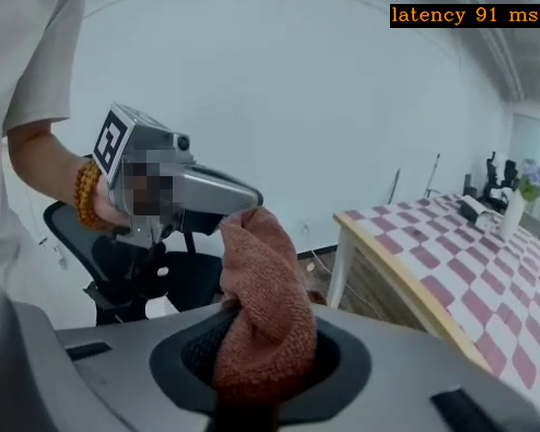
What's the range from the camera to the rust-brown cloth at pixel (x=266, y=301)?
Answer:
0.08 m
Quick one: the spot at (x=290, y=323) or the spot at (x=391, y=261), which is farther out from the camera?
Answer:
the spot at (x=391, y=261)
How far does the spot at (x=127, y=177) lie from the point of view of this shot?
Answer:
0.12 m
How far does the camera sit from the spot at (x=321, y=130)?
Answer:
0.92 m
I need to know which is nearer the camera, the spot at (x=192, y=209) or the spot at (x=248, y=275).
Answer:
the spot at (x=248, y=275)
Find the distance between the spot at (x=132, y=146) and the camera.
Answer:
0.12 m
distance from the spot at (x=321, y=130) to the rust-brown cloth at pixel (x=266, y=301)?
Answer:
1.06 m
